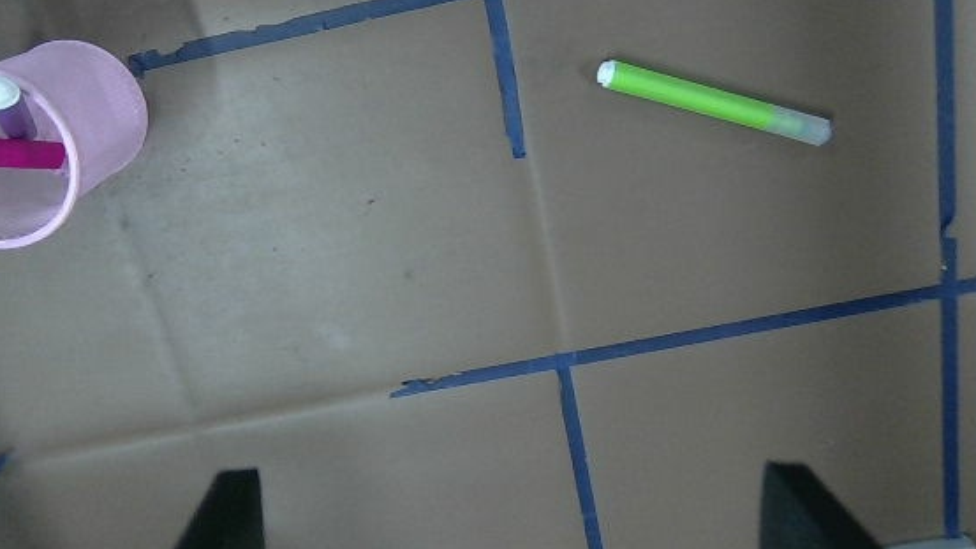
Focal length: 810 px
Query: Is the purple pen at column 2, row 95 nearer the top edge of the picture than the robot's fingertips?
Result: yes
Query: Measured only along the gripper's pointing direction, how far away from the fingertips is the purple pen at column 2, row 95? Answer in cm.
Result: approximately 22.7 centimeters
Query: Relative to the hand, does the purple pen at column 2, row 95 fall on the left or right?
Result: left
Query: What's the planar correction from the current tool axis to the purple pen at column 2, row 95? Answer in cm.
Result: left: 21.9 centimeters, then up: 8.1 centimeters
